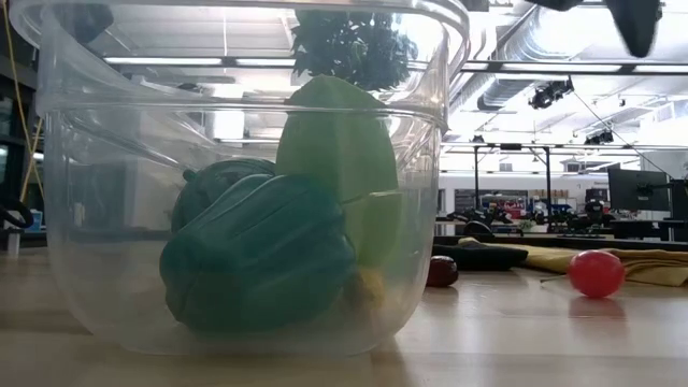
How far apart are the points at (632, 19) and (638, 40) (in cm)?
1.2
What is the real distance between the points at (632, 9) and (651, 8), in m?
0.02
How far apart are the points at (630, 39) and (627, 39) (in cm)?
0.2
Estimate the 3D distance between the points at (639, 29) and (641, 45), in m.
0.009
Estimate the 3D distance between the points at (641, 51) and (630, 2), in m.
0.03
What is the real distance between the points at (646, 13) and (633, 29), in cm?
1.8
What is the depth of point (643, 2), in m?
0.21
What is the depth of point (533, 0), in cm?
27.5
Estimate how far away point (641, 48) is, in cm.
20.1
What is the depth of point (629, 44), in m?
0.20
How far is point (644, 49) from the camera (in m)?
0.20
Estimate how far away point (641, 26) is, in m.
0.20
